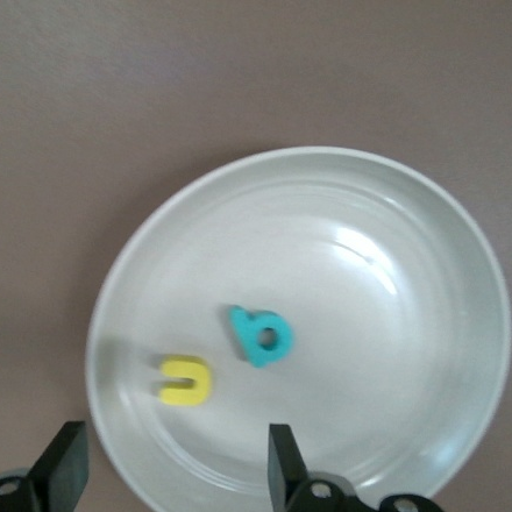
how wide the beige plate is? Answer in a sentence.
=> It's about 19.7 cm across.
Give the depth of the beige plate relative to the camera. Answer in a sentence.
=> The depth is 23.0 cm.
